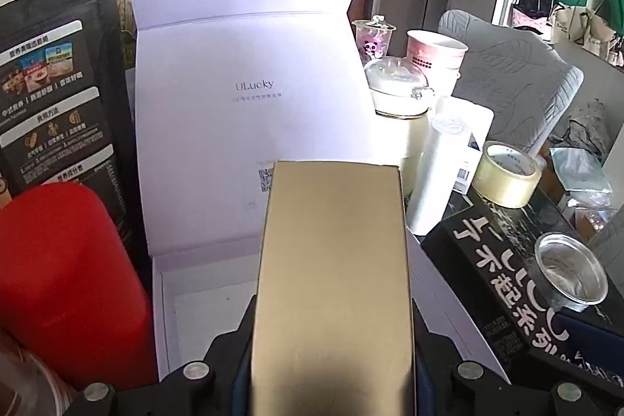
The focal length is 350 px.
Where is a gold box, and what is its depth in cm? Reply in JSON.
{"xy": [331, 389], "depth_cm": 8.1}
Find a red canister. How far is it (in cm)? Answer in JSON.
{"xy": [54, 272], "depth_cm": 13.1}
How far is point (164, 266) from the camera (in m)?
0.261
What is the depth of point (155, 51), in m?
0.271
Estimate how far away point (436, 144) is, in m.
0.312
